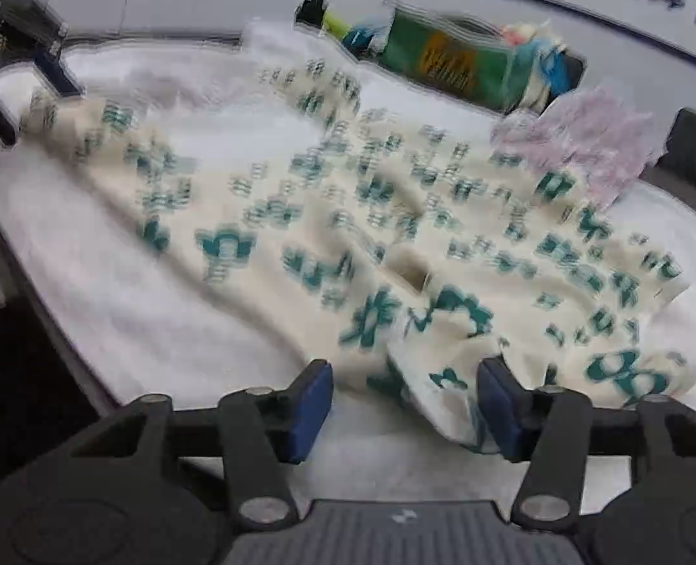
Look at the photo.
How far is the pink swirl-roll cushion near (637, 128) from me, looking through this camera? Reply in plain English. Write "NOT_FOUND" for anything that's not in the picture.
NOT_FOUND
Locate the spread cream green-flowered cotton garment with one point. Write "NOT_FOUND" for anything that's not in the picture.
(343, 230)
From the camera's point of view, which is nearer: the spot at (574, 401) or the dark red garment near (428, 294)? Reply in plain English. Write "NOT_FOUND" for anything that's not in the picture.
NOT_FOUND
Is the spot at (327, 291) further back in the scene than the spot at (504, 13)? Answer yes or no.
No
